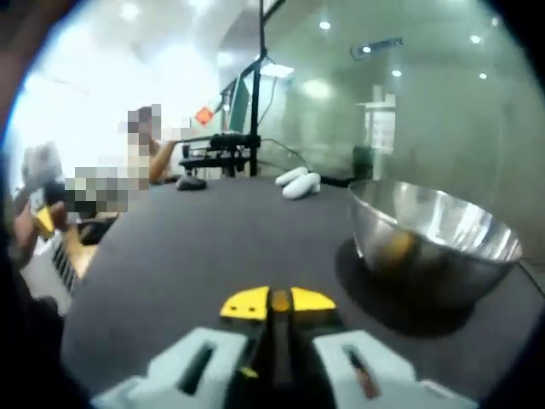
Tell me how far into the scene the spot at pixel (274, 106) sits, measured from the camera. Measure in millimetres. That's 1102 millimetres.
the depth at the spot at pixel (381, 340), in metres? Somewhere near 0.092 metres.
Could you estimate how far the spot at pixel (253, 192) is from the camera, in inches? Looks like 18.6 inches.
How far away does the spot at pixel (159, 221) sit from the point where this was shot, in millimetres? It's 276 millimetres away.
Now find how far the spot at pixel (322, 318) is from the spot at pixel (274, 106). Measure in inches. Roughly 50.0 inches.
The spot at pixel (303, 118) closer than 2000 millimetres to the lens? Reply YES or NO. YES
